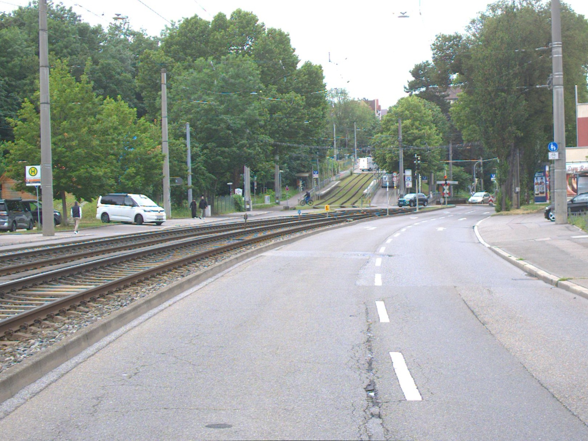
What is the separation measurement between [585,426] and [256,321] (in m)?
7.13

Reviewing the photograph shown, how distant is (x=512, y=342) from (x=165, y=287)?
756cm

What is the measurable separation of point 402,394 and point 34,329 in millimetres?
5670

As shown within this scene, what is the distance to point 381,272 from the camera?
2498 cm

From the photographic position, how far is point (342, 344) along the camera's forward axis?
13.1 m

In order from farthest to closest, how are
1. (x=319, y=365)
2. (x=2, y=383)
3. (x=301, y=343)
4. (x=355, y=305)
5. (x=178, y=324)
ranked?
(x=355, y=305) > (x=178, y=324) > (x=301, y=343) > (x=319, y=365) > (x=2, y=383)

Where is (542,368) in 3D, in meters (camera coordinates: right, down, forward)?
(2.23, 1.32, 11.33)

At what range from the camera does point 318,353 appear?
12258 mm

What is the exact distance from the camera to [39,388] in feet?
32.2

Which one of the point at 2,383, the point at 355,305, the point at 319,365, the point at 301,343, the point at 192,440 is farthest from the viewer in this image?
the point at 355,305

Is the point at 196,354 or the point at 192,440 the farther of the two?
the point at 196,354

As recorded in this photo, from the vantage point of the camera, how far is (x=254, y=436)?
8194 mm

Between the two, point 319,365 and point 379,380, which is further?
point 319,365

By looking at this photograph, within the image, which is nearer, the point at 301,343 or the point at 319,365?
the point at 319,365

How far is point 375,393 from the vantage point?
997 centimetres

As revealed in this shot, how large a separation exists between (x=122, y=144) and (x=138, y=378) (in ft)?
212

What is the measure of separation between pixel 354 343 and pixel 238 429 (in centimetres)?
506

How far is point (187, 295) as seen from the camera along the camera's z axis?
61.1ft

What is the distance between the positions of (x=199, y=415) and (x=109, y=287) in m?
12.4

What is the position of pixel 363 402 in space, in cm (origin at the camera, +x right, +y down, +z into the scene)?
(53, 137, 953)

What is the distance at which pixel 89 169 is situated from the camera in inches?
2846

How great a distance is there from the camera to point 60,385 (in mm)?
10050

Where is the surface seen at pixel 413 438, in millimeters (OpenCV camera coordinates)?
(775, 1396, 8134)
